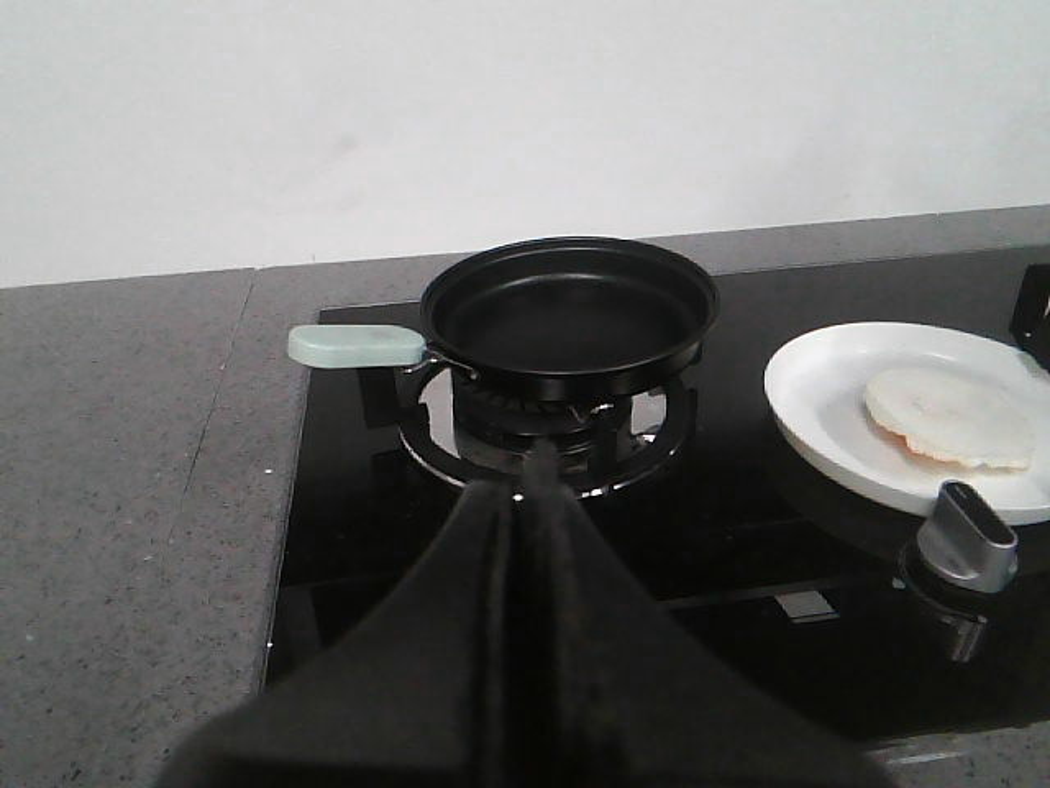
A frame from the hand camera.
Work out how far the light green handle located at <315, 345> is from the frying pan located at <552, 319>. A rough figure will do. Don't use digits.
eighteen centimetres

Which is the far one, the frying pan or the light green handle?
the frying pan

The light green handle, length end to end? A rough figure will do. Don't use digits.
six centimetres

